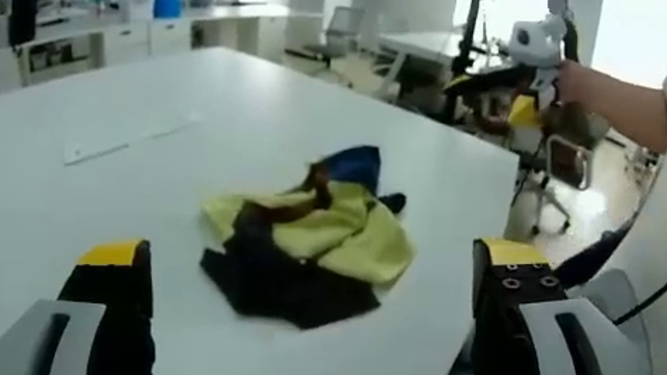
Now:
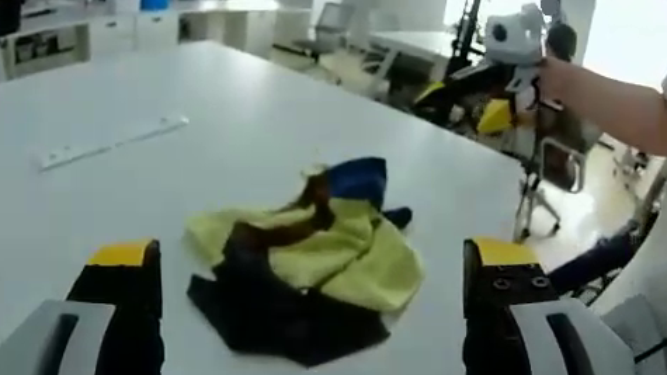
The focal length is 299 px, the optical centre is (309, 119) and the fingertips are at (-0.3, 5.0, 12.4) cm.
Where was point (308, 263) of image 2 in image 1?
[307, 237]
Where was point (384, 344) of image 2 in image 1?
[375, 313]
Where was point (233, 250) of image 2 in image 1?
[242, 225]
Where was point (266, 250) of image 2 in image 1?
[270, 226]
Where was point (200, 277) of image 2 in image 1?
[211, 250]
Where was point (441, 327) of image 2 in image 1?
[430, 301]
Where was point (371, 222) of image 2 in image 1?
[365, 204]
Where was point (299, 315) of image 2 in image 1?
[298, 284]
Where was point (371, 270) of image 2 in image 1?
[365, 246]
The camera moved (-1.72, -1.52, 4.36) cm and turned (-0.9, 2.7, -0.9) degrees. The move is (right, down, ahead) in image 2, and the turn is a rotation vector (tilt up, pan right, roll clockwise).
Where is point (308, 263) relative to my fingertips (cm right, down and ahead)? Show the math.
Match in image 1: (307, 237)
Lens distortion: too large to triangulate
Depth ~ 26.4 cm
Right of the camera ~ -0.1 cm
Down from the camera ~ 13.9 cm
Offset = (right, down, depth) - fingertips = (-0.1, 13.9, 26.4) - (-0.3, 5.0, 12.4) = (0.2, 8.9, 14.0) cm
Would the fingertips close on that exact spot? no
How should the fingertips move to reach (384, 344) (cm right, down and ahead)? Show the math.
Match in image 1: (375, 313)
Lens distortion: too large to triangulate
Depth ~ 20.8 cm
Right of the camera ~ 6.8 cm
Down from the camera ~ 20.5 cm
Offset = (right, down, depth) - fingertips = (6.8, 20.5, 20.8) - (-0.3, 5.0, 12.4) = (7.1, 15.5, 8.4) cm
Would the fingertips close on that exact spot? no
